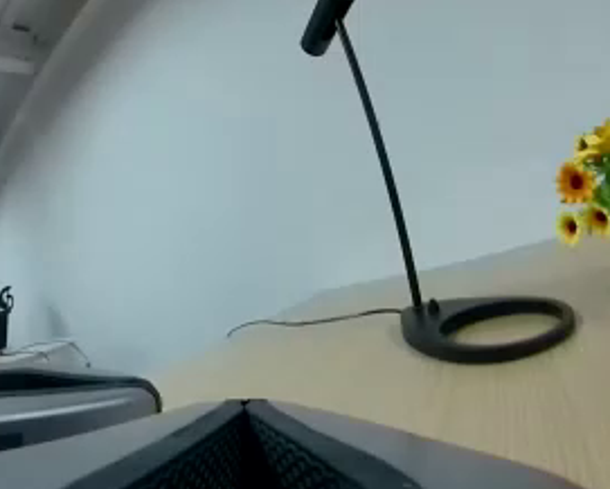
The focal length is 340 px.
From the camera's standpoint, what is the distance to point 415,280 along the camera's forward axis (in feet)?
1.417

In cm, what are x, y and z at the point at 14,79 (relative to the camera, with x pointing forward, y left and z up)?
(217.0, 255.3, 150.4)

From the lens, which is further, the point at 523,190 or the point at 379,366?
the point at 523,190

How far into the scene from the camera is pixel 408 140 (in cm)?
90.6

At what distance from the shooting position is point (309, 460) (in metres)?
0.075

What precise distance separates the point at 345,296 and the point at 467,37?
74.5 centimetres

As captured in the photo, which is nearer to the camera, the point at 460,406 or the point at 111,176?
the point at 460,406

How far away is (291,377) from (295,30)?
42.78 inches

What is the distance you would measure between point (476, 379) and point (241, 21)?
133.6 cm

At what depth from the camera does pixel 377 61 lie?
913mm

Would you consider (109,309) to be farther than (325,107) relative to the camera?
Yes

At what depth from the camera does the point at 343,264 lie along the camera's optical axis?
105.7 cm

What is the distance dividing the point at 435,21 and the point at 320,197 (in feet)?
1.992

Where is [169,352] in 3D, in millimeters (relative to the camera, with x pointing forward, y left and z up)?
(1553, 658, -546)

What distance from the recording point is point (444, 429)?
20.3 centimetres

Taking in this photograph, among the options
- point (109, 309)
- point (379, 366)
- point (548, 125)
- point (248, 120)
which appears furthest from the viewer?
point (109, 309)

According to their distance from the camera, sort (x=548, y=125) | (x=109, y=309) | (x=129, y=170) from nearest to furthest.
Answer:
(x=548, y=125)
(x=129, y=170)
(x=109, y=309)

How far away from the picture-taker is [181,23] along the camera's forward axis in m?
1.268

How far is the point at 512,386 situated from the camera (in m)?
0.223

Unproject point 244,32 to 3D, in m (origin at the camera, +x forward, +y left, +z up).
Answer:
(1.125, 0.205, 0.793)

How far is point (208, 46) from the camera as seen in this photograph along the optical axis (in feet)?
3.976

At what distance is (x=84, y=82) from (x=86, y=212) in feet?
2.718

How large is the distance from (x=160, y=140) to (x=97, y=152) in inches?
23.57
